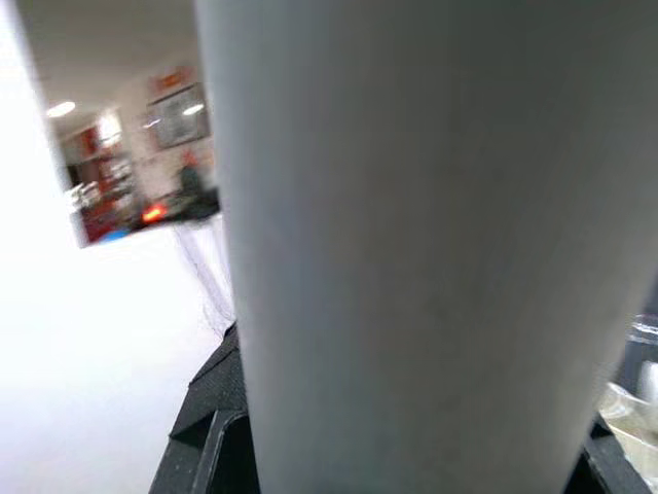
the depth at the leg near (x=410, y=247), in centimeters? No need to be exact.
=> That's 4 cm.
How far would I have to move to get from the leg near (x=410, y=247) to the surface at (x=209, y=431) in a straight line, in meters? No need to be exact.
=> 0.04 m
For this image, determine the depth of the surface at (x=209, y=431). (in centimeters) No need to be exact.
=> 6 cm.
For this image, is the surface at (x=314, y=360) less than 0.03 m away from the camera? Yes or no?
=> No.
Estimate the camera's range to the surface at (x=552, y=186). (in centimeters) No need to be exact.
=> 4 cm or so.
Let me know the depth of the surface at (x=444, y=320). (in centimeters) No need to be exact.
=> Depth: 5 cm.
